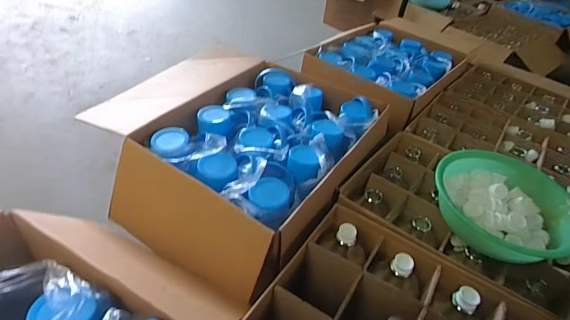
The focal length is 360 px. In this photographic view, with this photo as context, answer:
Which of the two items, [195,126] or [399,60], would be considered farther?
[399,60]

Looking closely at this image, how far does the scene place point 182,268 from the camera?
0.97 meters

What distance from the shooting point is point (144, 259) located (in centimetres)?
95.7

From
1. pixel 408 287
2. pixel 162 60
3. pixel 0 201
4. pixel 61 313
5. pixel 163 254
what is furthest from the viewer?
pixel 162 60

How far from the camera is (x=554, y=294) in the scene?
0.87 m

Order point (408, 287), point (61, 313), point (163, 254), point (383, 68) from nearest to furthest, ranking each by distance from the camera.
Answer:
1. point (61, 313)
2. point (408, 287)
3. point (163, 254)
4. point (383, 68)

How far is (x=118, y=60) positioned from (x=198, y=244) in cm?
176.6

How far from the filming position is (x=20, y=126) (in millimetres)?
1682

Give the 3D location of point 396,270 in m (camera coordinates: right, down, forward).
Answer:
(0.260, 0.258, 0.829)

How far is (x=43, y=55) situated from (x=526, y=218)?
8.539 feet

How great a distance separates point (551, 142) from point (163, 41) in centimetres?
232.8

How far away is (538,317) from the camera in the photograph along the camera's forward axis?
78.6cm

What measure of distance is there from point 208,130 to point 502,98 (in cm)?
134.2

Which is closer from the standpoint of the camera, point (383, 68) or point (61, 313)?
point (61, 313)

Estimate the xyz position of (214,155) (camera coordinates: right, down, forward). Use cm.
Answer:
(-18.7, -1.3, 95.2)

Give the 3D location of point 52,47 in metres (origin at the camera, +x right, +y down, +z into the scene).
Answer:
(-1.488, -0.723, 2.318)

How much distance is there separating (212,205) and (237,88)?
0.52m

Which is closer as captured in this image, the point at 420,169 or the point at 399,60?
the point at 420,169

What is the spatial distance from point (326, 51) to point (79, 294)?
135.5cm

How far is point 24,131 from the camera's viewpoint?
64.88 inches

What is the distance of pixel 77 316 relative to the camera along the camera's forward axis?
1.940 feet

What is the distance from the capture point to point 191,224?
949 mm

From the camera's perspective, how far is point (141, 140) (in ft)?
3.28
